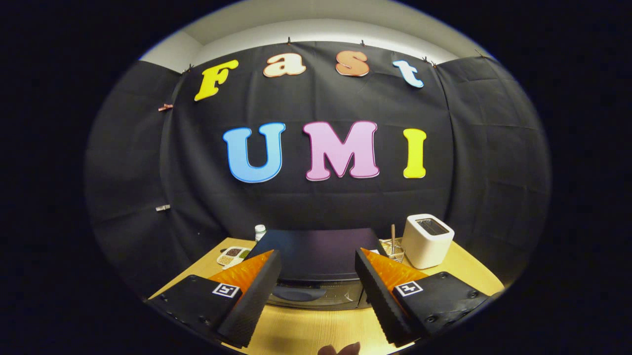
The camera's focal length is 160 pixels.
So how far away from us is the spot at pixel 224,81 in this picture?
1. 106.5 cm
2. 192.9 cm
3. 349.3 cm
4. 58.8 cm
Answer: 4.
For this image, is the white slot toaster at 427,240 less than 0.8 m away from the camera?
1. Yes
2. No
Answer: 1.
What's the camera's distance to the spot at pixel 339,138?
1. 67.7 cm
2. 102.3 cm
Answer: 1.
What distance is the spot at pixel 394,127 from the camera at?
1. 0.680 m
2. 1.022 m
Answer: 1.
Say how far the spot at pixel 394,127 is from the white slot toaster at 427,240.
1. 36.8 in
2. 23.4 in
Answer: 2.
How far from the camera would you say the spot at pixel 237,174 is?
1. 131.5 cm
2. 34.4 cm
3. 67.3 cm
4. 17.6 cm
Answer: 3.
